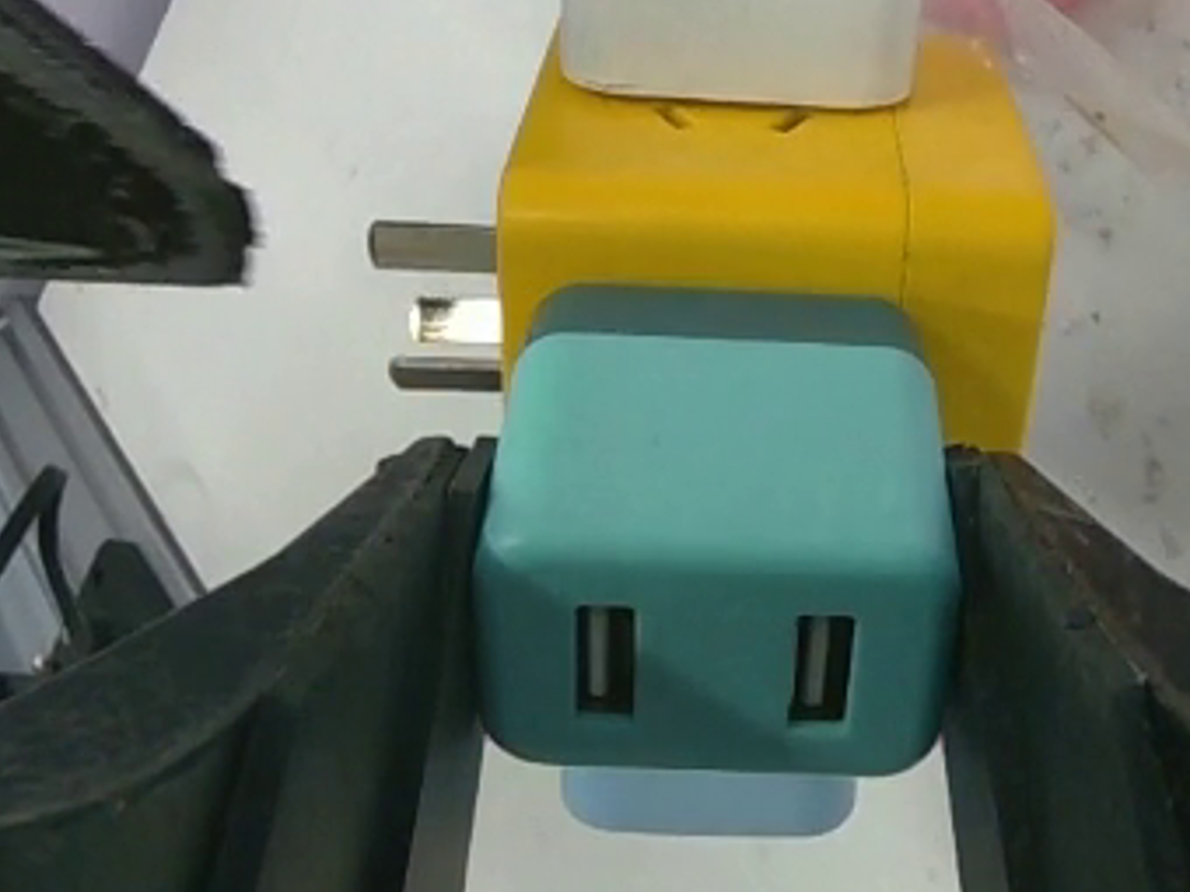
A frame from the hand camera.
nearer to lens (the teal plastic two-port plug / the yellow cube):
teal plastic two-port plug
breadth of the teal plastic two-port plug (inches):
1.5
